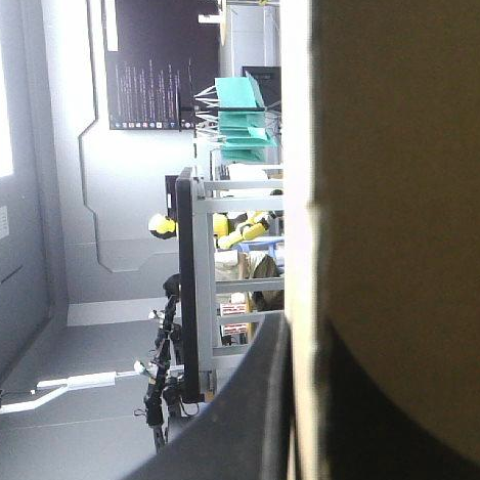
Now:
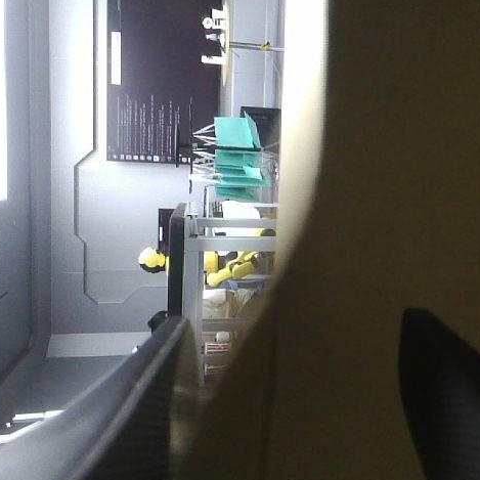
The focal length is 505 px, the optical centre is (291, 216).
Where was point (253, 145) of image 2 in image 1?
[256, 105]
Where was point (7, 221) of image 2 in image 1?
[16, 195]
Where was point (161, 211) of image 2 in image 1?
[167, 178]
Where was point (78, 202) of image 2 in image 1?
[84, 172]
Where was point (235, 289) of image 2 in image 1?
[247, 251]
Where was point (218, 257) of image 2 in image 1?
[228, 220]
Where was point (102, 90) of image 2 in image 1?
[100, 58]
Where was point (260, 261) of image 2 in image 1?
[270, 222]
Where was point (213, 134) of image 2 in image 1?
[215, 96]
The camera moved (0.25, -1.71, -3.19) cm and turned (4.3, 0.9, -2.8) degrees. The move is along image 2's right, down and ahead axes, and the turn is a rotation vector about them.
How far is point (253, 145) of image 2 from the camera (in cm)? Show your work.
Match in image 1: (256, 105)
Lens distortion: small
With the camera's turn undone = (256, 105) rotated by (-4.3, -0.9, 2.8) degrees = (253, 142)
Parallax in y = 142 - 145 = -3 px, too small to triangulate
Depth ≈ 343.6 cm
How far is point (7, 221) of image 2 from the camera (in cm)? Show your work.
Match in image 1: (16, 195)
Lens distortion: small
With the camera's turn undone = (16, 195) rotated by (-4.3, -0.9, 2.8) degrees = (6, 219)
Parallax in y = 219 - 221 = -2 px, too small to triangulate
Depth ≈ 489.4 cm
